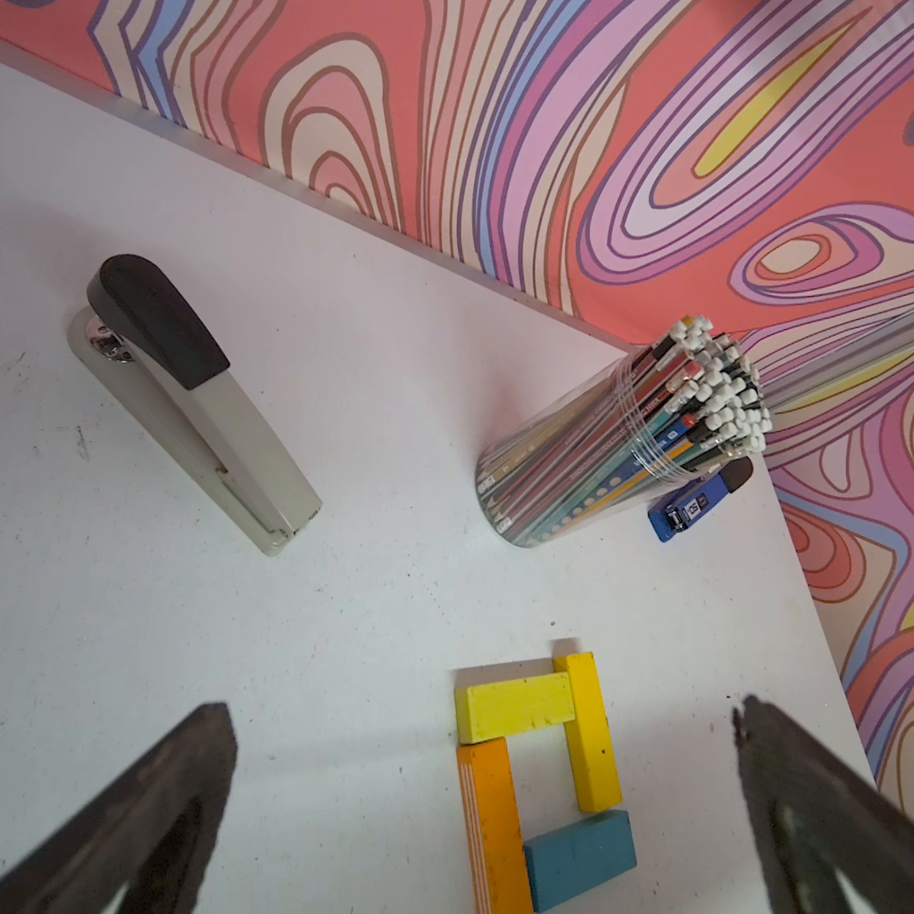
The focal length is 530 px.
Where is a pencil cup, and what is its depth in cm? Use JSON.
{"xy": [585, 462], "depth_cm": 32.5}
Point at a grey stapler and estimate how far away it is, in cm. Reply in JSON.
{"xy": [141, 341], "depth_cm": 23.6}
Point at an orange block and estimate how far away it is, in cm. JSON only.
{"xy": [491, 808], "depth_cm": 29.4}
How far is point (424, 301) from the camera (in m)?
0.434
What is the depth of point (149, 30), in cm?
32.2
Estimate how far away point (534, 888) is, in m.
0.292
